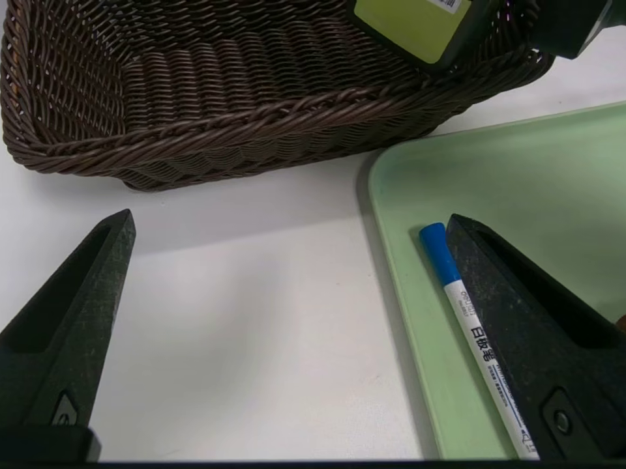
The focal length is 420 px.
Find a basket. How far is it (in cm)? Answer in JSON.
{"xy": [166, 95], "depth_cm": 33.3}
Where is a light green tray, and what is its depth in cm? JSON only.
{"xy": [563, 178], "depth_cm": 27.9}
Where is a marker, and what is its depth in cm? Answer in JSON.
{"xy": [432, 233], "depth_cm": 26.0}
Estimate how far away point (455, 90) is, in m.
0.202
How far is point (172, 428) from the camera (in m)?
0.250
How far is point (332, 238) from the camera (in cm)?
28.6
